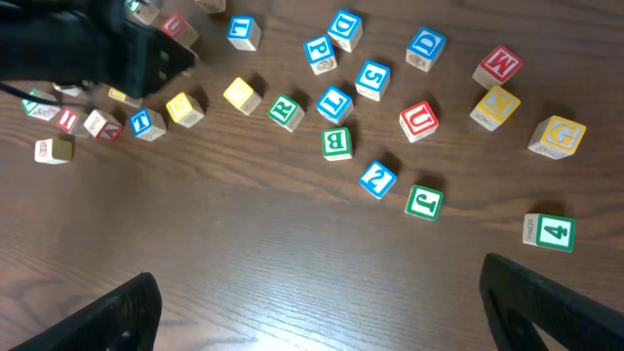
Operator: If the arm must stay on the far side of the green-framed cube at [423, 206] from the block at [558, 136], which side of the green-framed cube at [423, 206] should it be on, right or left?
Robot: left
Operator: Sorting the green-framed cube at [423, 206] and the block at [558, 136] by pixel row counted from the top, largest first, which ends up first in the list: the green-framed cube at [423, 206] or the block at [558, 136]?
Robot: the green-framed cube
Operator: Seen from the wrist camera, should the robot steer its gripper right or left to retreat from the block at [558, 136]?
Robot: left
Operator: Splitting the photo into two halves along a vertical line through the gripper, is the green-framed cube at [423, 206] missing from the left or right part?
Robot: left
